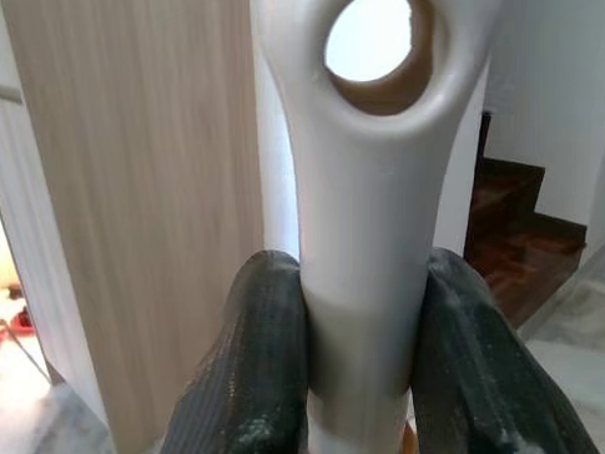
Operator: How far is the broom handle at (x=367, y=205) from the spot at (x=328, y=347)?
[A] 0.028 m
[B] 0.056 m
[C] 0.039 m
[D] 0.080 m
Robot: A
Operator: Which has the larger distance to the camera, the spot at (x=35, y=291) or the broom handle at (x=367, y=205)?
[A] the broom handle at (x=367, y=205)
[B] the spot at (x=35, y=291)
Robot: B
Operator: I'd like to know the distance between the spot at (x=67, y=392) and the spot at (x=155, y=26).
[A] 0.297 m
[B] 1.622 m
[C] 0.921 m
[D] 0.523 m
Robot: C
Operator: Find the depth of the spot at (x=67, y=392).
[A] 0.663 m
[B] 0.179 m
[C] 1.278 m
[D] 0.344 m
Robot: C
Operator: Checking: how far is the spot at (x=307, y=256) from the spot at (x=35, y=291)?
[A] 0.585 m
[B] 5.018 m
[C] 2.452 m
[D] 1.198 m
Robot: D
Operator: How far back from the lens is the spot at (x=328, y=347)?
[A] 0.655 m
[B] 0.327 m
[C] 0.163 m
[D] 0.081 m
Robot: D
